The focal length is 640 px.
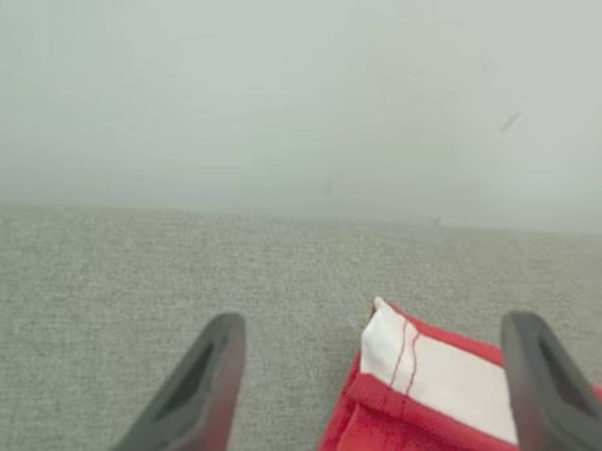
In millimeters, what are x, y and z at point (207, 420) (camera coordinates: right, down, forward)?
(-13, 28, 89)

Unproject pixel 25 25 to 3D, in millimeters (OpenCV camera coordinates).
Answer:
(-149, -108, 377)

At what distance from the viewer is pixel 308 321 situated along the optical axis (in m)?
0.249

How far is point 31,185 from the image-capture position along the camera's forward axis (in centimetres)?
42.7

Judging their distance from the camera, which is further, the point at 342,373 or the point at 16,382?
the point at 342,373

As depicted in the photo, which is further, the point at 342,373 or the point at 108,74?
the point at 108,74

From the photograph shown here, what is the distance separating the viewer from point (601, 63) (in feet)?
1.429

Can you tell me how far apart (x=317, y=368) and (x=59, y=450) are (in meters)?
0.089

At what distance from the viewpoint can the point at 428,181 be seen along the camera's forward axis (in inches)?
18.47

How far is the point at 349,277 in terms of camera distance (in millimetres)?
282

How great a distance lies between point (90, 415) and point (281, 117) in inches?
10.74

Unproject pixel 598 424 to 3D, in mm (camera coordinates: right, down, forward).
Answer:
(38, 25, 76)

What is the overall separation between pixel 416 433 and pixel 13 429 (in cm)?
12.3

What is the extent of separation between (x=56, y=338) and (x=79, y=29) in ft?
0.735

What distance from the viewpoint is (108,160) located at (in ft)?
1.398

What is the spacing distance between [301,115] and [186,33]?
85 millimetres

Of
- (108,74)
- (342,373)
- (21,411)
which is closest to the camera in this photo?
(21,411)

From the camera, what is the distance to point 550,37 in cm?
42.0

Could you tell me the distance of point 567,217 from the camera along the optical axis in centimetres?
50.5

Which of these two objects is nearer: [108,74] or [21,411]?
[21,411]

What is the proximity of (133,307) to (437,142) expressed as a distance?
280 millimetres

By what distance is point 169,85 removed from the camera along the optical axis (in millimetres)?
405

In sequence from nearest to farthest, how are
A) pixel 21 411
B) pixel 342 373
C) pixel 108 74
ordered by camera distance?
pixel 21 411
pixel 342 373
pixel 108 74
